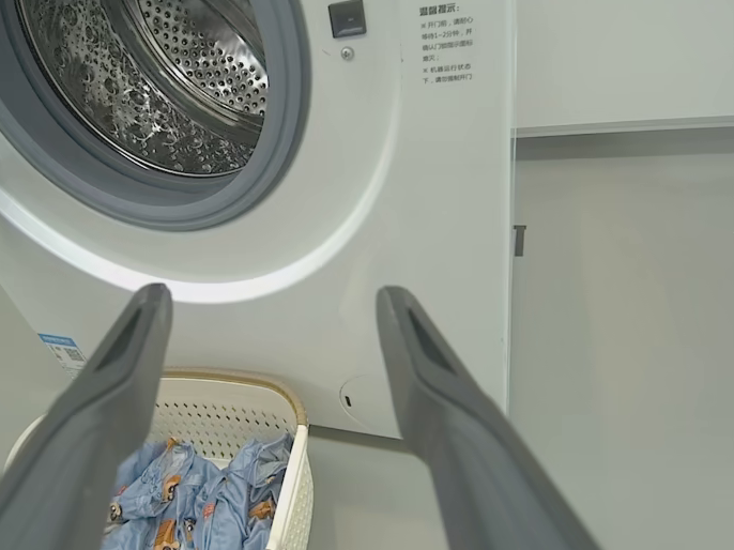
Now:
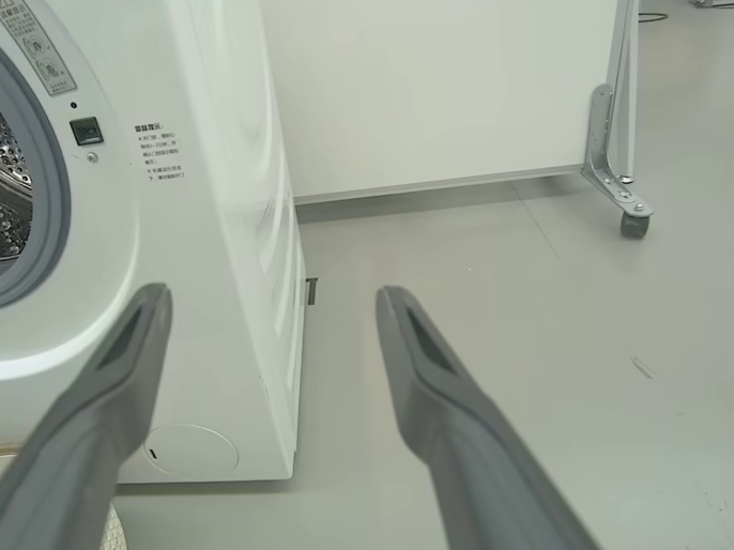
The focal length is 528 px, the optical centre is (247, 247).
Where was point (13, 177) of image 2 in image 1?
[206, 92]
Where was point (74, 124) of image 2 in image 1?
[333, 9]
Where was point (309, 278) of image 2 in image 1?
[517, 225]
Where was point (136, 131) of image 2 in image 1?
[420, 14]
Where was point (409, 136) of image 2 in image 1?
[665, 60]
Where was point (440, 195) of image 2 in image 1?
[685, 137]
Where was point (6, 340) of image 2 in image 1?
[211, 262]
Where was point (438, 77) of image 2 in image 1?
out of view
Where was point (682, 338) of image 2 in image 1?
out of view
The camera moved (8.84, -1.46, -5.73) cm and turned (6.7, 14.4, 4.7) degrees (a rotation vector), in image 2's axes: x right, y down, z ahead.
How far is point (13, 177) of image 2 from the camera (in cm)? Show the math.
Same point in image 1: (206, 92)
Lens distortion: small
Without the rotation = (206, 92) rotated by (-6.7, -14.4, -4.7) degrees = (59, 160)
Disparity in x = 59 - 13 = 46 px
Pixels from centre = 59 - 247 = -188 px
Depth = (focal length * move right - pixels from centre * move ahead) / disparity = (528 * 8.84 - (-188) * (-5.73)) / 46 = (4667.52 - 1077.24) / 46 = 3590.28 / 46 = 78.0 cm
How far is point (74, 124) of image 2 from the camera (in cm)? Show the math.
Same point in image 1: (333, 9)
Lens distortion: small
Without the rotation = (333, 9) rotated by (-6.7, -14.4, -4.7) degrees = (182, 80)
Disparity in x = 182 - 74 = 108 px
Pixels from centre = 182 - 247 = -65 px
Depth = (focal length * move right - pixels from centre * move ahead) / disparity = (528 * 8.84 - (-65) * (-5.73)) / 108 = (4667.52 - 372.45) / 108 = 4295.07 / 108 = 39.8 cm
